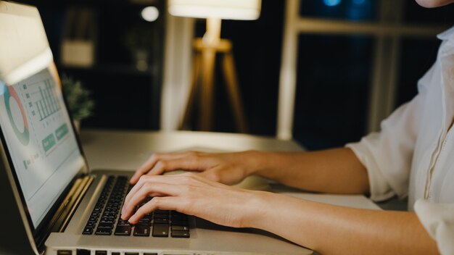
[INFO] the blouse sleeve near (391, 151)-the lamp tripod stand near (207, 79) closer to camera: blouse sleeve
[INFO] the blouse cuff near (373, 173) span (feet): 0.4
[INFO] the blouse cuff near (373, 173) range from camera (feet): 4.7
